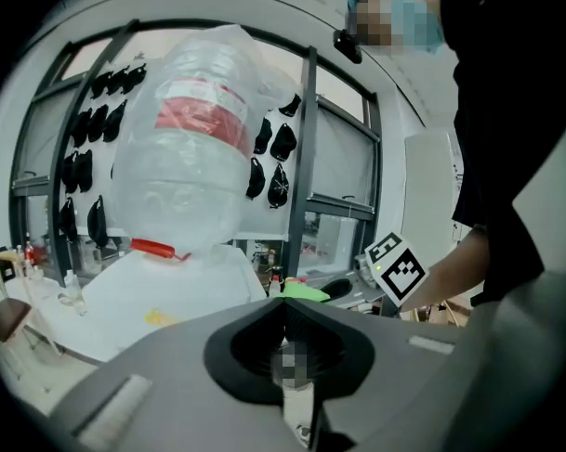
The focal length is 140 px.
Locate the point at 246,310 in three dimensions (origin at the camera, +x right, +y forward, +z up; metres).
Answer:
(-0.024, 0.084, -0.057)

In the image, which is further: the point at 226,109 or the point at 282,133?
the point at 282,133

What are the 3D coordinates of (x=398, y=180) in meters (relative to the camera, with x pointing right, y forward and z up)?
(1.075, 1.061, 0.429)

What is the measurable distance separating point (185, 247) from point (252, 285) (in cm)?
12.5

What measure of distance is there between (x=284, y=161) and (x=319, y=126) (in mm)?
404

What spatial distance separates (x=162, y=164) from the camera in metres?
0.136

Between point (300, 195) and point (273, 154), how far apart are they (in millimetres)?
316

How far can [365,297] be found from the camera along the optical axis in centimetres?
16.4

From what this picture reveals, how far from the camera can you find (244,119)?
0.679 feet

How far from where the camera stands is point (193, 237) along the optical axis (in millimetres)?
190

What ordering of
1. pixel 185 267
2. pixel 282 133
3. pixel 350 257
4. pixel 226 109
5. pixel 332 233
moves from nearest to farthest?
pixel 226 109 → pixel 185 267 → pixel 282 133 → pixel 332 233 → pixel 350 257

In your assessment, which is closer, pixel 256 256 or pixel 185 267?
pixel 185 267

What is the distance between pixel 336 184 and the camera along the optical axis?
102.0cm

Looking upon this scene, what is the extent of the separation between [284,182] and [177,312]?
0.821 m

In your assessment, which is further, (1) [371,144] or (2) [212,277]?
(1) [371,144]

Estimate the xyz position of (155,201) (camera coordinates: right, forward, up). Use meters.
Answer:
(-0.166, 0.144, 0.032)

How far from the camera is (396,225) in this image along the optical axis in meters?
1.046

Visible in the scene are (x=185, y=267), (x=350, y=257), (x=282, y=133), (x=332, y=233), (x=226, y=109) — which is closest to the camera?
(x=226, y=109)

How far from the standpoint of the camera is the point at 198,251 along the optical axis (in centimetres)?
21.4

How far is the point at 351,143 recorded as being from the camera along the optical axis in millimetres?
1051

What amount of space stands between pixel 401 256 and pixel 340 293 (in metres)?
0.126

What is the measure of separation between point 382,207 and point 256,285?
1.449m

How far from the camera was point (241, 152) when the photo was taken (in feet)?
0.724
